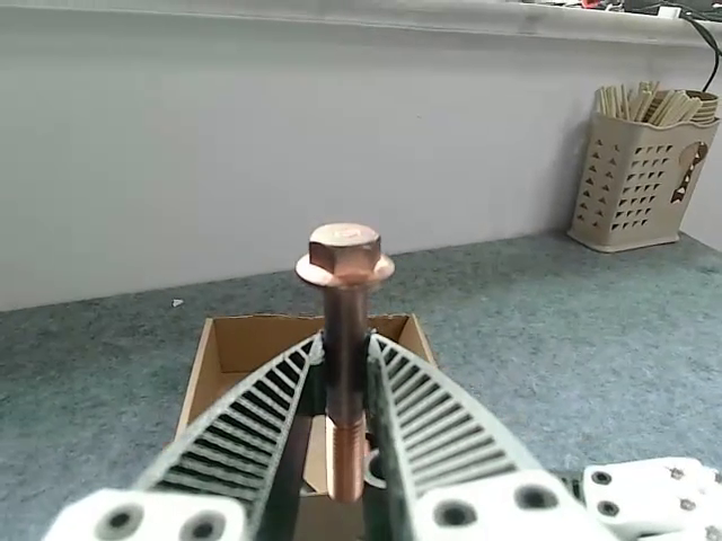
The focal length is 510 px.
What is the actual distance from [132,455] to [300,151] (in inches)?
11.85

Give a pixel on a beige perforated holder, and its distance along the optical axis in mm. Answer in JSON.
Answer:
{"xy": [636, 180], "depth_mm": 604}

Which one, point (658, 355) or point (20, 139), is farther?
point (658, 355)

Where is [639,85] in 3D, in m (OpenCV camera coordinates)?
(0.337, -0.224, 0.617)

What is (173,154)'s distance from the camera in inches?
17.56

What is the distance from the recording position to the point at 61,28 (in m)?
0.372

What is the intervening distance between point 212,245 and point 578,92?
1.482 feet

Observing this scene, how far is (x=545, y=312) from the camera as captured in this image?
0.501 metres

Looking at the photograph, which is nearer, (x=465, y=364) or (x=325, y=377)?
(x=325, y=377)

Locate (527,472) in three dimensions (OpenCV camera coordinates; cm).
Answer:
(2.6, 3.2, 8.0)

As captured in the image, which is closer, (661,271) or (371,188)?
(371,188)

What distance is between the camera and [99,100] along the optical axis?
404 mm

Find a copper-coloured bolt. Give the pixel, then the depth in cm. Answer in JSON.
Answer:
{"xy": [344, 338], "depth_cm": 11.8}

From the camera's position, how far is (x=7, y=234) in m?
0.421

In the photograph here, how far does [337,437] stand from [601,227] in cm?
60.0

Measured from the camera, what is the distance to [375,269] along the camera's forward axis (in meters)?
0.114

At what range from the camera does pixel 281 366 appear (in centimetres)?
11.8

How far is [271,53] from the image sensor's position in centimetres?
44.0

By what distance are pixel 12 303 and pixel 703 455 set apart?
557 millimetres
